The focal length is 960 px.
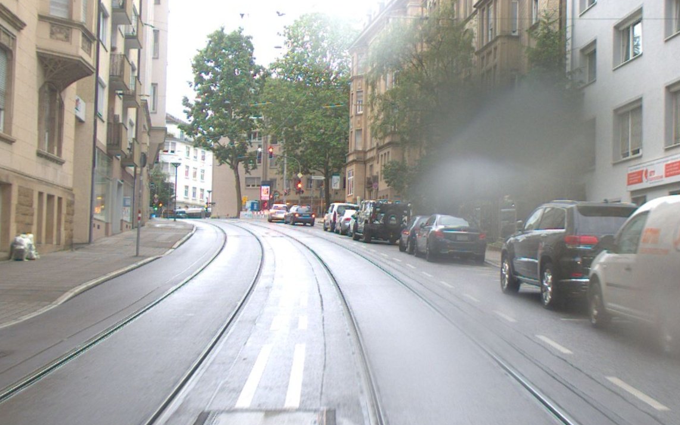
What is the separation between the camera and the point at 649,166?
99.2 feet

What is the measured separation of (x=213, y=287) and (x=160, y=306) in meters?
3.71

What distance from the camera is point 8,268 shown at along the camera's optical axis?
23.3m

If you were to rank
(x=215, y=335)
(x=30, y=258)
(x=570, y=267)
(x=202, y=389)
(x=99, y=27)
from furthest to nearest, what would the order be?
(x=99, y=27) > (x=30, y=258) > (x=570, y=267) > (x=215, y=335) > (x=202, y=389)

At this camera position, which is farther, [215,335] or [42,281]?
[42,281]

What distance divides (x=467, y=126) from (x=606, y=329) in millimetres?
45035

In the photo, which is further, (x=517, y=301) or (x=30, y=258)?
(x=30, y=258)

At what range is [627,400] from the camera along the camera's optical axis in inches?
320

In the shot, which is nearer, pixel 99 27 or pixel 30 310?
pixel 30 310

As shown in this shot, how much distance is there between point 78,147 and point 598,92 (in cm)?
1906

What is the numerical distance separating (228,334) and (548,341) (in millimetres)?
4196

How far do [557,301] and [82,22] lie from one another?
58.6ft

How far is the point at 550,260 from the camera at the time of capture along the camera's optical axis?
1628 centimetres

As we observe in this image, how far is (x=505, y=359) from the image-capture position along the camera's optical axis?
1035 centimetres

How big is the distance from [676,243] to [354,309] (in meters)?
5.90

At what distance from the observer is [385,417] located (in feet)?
24.2

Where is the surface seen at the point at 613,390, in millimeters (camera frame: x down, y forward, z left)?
(1547, 8640, -2496)

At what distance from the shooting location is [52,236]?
29139mm

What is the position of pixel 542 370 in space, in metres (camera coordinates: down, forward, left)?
(1.52, 9.59, -2.04)

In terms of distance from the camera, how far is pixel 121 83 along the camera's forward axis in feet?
128

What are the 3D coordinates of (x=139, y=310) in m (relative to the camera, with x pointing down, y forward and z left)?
(1.51, 15.76, 3.21)

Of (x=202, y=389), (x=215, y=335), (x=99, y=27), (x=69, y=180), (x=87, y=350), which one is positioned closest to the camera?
(x=202, y=389)

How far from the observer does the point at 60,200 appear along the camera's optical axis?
2964 centimetres
